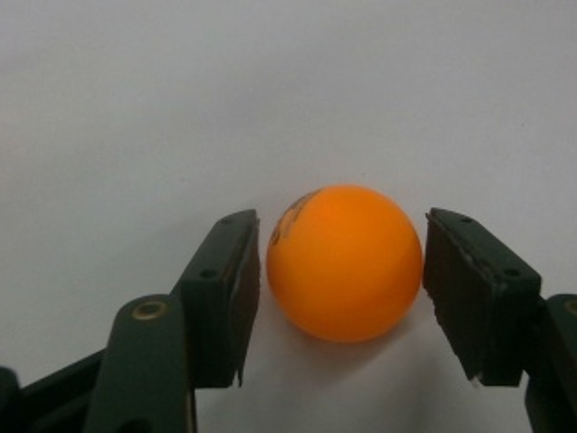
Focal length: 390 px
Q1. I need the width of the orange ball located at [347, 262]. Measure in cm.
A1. That'd be about 3.3 cm.

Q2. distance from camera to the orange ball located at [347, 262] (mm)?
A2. 76 mm from the camera.

